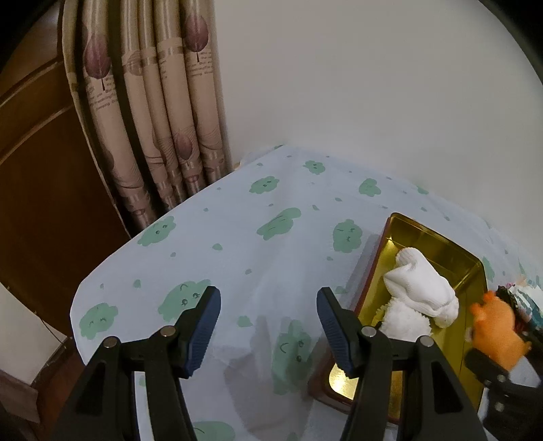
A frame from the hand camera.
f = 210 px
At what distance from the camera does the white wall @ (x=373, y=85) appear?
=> 30.6 cm
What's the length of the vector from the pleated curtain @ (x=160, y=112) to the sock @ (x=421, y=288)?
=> 66.9 cm
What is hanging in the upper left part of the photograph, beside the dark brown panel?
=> A patterned curtain
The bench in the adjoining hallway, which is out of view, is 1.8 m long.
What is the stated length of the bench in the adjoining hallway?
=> The bench in the adjoining hallway is stated to be 1.8 m long.
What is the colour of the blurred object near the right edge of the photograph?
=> Orange
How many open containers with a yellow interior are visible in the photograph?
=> There is one open container with a yellow interior.
